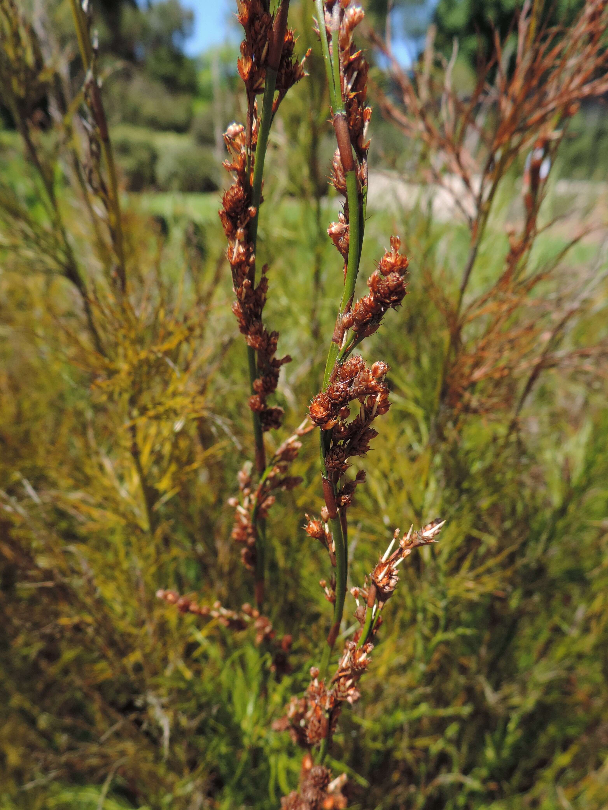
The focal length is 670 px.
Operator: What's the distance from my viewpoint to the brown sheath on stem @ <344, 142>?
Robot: About 7.7 inches
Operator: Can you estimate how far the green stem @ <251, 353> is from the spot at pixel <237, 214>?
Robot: About 2.1 inches
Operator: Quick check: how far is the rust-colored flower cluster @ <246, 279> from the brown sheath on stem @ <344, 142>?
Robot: About 2.4 inches
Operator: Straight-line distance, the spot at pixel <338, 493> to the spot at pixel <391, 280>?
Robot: About 2.9 inches
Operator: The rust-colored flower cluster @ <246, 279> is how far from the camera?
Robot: About 9.3 inches
